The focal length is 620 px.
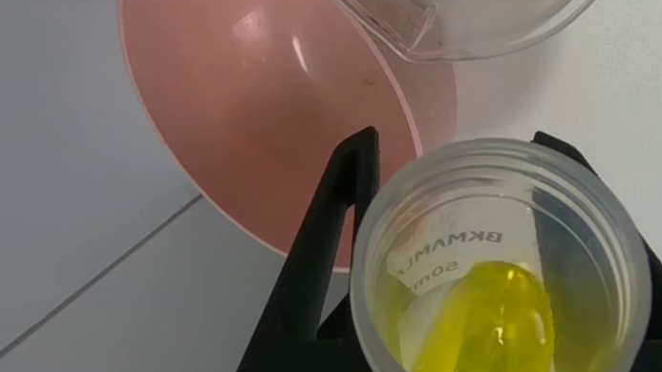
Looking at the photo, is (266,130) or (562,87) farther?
(266,130)

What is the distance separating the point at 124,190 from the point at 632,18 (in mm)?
315

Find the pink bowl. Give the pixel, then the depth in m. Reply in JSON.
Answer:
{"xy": [251, 93], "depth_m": 0.302}

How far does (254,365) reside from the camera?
0.078 metres

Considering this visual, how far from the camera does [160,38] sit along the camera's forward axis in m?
0.274

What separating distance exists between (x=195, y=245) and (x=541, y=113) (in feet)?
1.051

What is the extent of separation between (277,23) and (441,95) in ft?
0.337

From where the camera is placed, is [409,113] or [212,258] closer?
[409,113]

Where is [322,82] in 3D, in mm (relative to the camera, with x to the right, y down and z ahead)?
(-3, -50, 300)

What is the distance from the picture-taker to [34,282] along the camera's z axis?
1.245 feet

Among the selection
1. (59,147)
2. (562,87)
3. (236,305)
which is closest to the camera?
(562,87)

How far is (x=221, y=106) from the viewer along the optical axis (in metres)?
0.300

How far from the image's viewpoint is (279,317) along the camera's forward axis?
84 millimetres

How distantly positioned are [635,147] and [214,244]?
0.362 metres

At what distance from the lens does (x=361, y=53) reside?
0.280 meters

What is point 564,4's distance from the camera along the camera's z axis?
0.209 m

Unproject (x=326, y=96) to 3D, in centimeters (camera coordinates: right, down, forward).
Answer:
(-0.1, -4.4, 30.5)

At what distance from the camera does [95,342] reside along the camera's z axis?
448 mm
